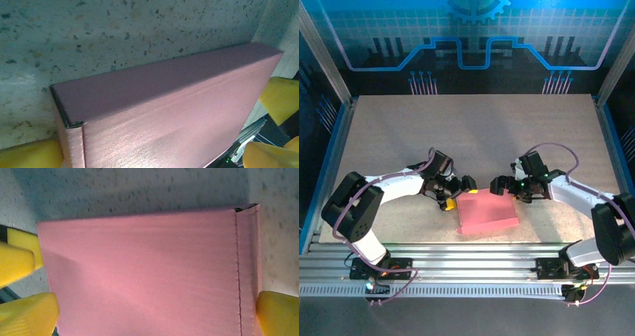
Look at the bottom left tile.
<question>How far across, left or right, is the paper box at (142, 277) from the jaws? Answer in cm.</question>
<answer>0.8 centimeters to the left</answer>
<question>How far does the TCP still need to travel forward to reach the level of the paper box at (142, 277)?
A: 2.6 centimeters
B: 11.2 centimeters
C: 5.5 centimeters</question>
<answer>A</answer>
